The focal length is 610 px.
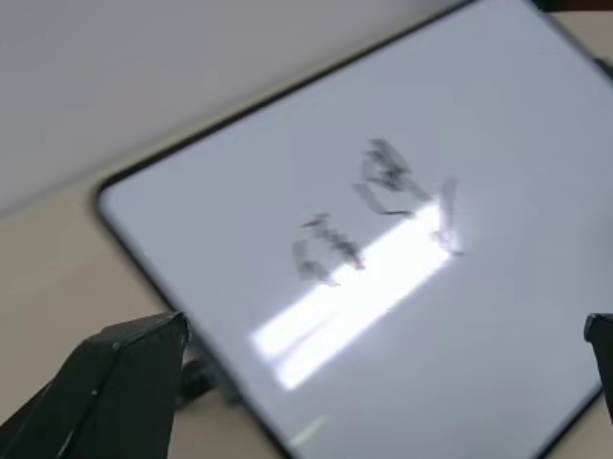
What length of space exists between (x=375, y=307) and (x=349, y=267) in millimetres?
20

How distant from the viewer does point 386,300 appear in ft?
0.83

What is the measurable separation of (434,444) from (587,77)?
23.3 centimetres

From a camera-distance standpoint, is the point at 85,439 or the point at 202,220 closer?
the point at 85,439

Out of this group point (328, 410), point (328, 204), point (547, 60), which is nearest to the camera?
point (328, 410)

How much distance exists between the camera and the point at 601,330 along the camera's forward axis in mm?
100

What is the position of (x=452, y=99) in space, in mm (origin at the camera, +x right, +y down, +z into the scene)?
(75, -66, 313)

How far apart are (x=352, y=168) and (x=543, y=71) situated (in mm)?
137

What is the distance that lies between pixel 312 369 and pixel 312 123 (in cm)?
11.8

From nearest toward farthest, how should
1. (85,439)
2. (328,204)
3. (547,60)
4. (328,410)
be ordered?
(85,439), (328,410), (328,204), (547,60)

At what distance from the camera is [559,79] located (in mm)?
337

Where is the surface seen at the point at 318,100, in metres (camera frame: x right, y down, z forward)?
(0.006, -0.061, 0.297)

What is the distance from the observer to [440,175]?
289 mm

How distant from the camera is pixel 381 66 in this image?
0.32 meters

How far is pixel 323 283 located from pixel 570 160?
153mm

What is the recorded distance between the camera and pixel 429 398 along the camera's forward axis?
0.771 feet

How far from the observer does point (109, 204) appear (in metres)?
0.25

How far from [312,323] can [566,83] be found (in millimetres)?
208

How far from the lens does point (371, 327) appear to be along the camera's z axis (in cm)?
24.5

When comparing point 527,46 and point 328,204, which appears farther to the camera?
point 527,46

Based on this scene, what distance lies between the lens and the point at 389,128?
0.30 meters

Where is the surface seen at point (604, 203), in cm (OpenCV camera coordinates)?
(15.0, -1.3, 29.9)

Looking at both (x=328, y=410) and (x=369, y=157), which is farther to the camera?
(x=369, y=157)
